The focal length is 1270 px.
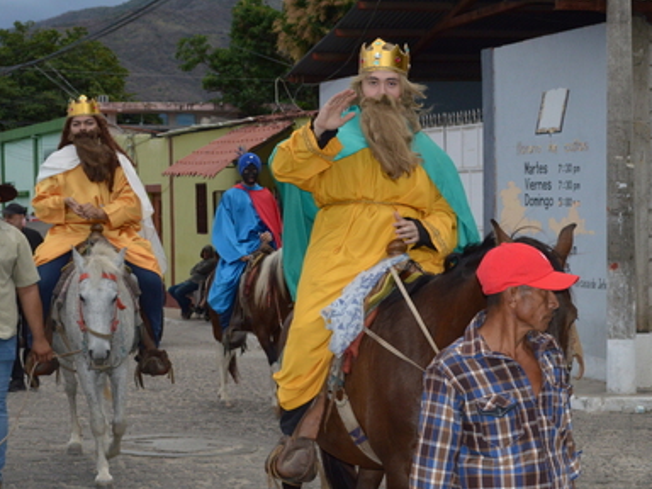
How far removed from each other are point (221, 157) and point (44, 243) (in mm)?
16239

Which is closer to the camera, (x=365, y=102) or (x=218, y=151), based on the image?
(x=365, y=102)

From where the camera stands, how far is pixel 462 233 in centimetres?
572

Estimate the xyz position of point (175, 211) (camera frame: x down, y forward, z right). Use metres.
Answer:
(-0.76, 29.18, -3.47)

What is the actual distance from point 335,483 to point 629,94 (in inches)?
301

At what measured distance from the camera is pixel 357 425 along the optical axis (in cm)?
522

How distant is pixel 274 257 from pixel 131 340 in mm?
2841

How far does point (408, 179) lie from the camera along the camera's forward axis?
5.57 metres

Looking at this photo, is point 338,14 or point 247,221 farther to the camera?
point 338,14

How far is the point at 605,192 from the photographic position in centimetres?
1319

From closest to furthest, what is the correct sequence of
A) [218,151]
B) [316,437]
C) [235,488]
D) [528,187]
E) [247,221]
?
[316,437]
[235,488]
[247,221]
[528,187]
[218,151]

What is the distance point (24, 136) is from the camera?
4299 cm

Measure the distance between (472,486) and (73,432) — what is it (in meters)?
6.37

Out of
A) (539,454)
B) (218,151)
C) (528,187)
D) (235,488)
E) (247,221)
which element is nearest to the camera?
(539,454)

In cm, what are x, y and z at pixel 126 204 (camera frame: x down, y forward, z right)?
(-28, 895, -141)

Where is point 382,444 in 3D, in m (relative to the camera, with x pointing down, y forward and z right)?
(0.77, 4.91, 0.22)

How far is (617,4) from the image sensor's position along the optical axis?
12.4 m

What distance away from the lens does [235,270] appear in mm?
12260

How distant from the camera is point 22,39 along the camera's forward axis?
7399cm

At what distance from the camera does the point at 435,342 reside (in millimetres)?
4794

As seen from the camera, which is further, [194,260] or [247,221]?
[194,260]

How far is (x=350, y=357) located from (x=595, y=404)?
7.27 metres

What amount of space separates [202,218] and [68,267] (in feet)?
60.9
